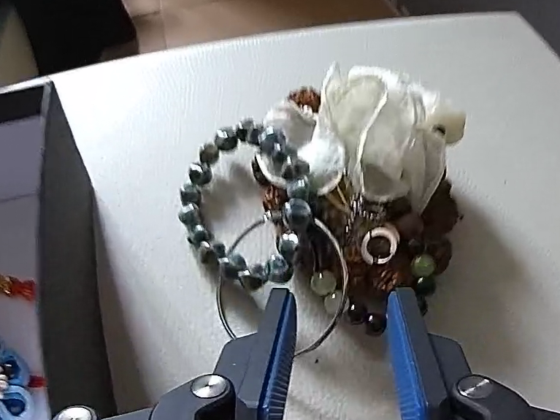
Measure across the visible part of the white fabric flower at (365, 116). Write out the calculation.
Real span ≈ 4.4 cm
Endpoints: (352, 189), (374, 67)
Apparent span = √((374 − 352)² + (189 − 67)²) = 124 px
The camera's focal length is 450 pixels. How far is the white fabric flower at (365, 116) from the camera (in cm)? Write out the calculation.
Depth = focal length × real span ÷ apparent span = 450 × 4.4 ÷ 124 = 16.0 cm
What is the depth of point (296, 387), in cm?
14.2
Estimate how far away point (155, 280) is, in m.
0.155
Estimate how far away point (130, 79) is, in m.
0.208
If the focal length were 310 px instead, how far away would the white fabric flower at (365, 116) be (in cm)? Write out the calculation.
Depth = focal length × real span ÷ apparent span = 310 × 4.4 ÷ 124 = 11.0 cm
